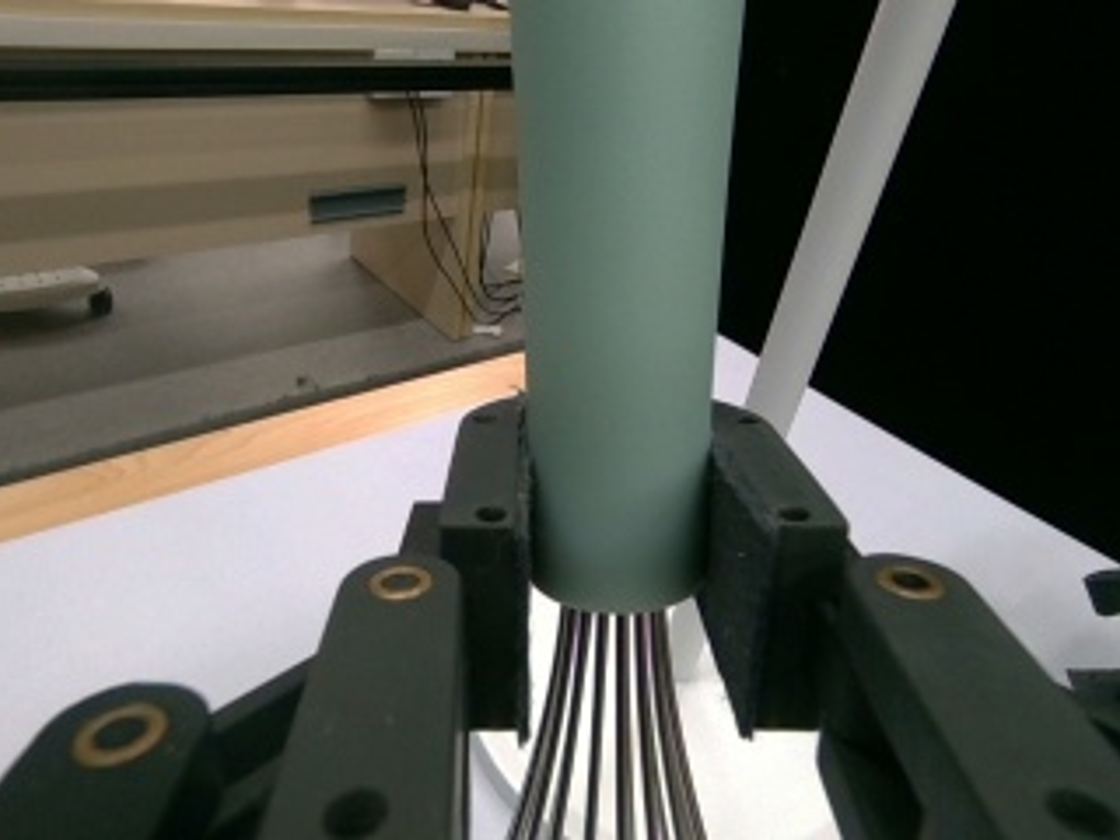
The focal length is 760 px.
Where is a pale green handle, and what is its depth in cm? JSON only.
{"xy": [624, 61], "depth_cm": 7.4}
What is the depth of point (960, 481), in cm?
55.4
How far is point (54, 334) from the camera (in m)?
1.674
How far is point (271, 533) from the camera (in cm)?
43.3
